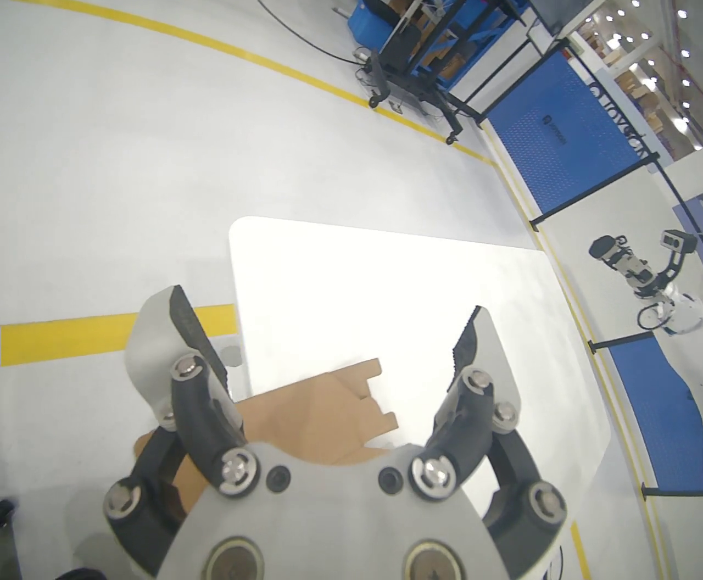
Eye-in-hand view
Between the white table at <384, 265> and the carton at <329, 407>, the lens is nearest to the carton.
